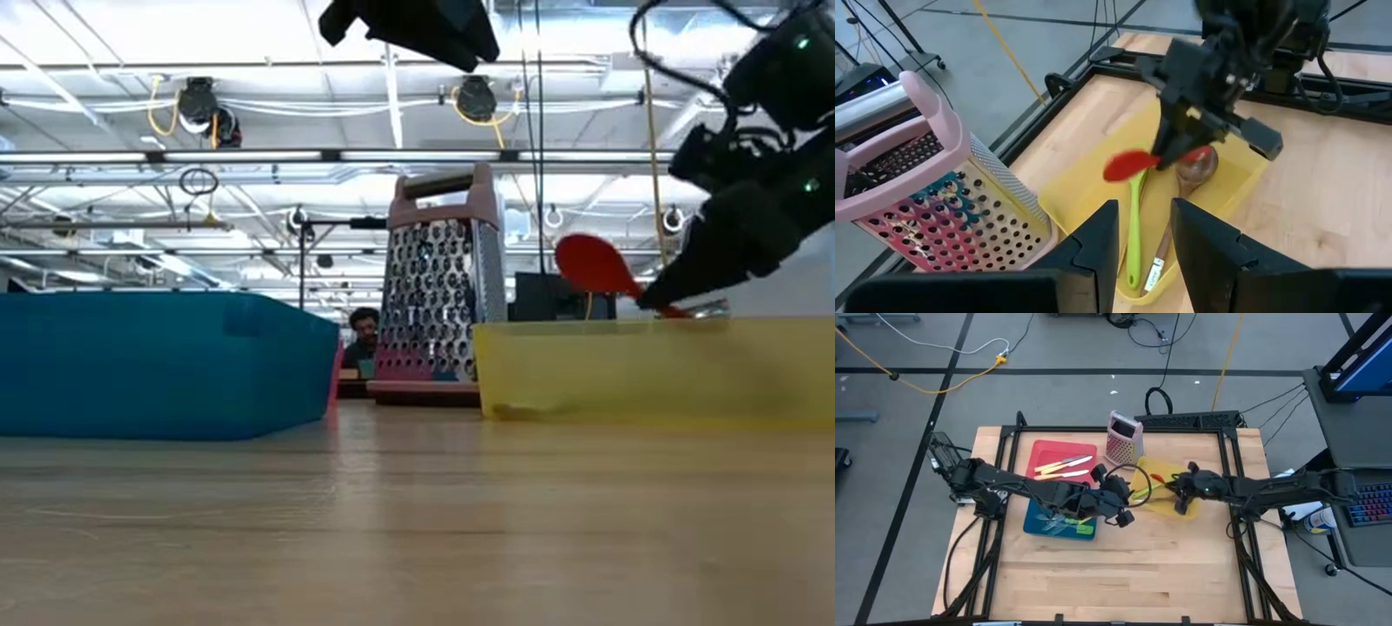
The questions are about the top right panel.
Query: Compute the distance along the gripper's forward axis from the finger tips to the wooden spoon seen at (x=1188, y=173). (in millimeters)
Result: 267
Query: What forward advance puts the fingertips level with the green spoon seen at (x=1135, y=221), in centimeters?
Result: 22.5
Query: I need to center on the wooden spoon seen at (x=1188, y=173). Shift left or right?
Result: right
